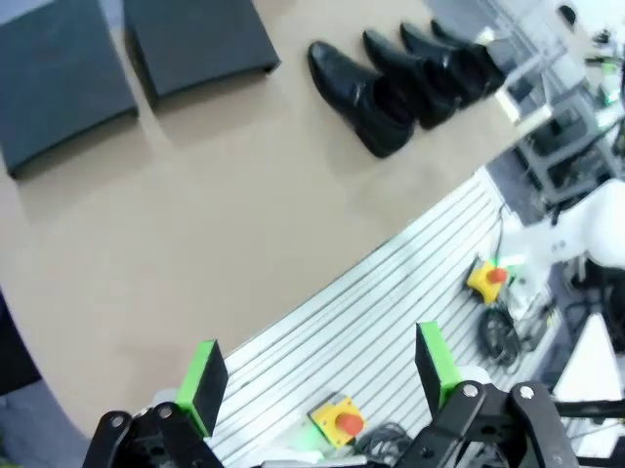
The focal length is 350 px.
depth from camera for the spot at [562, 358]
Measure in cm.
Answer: It's about 207.6 centimetres away.
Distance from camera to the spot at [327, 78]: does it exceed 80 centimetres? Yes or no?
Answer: no
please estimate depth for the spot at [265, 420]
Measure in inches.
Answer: About 22.8 inches from the camera.
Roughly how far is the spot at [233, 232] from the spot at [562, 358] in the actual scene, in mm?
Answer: About 2664 millimetres, straight-line.
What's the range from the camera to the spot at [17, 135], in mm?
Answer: About 339 millimetres from the camera.
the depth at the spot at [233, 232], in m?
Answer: I'd estimate 0.505 metres.
